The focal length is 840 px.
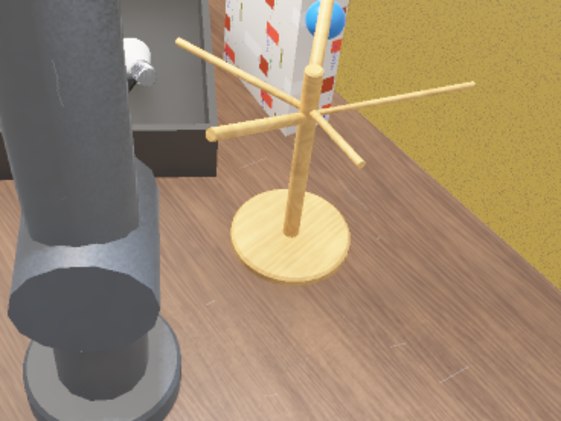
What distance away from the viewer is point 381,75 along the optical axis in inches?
98.98

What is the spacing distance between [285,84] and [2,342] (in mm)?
421

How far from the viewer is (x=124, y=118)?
525 mm

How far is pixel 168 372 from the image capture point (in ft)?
2.49

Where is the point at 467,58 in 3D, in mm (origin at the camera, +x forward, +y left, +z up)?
(2603, -580, 472)

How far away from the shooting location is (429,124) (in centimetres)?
238.7

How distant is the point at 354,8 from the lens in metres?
2.73

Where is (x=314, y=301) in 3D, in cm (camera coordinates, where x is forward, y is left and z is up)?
(86.6, -3.5, -9.2)

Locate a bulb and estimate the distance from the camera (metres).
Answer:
(139, 63), 1.003 metres

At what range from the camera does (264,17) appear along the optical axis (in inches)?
37.90

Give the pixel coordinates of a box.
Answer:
(278, 6)

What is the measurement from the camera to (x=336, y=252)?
0.89 metres

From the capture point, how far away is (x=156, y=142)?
91.7 centimetres
